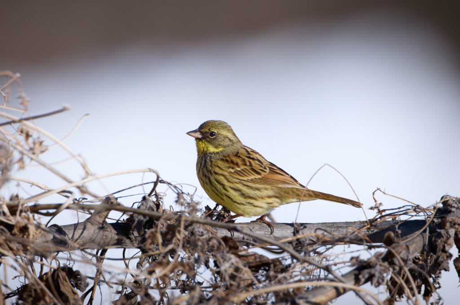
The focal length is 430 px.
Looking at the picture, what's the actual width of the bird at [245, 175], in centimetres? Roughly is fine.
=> Approximately 6 cm.
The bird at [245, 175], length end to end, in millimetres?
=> Approximately 148 mm.
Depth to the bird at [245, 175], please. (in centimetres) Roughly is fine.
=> Approximately 34 cm.
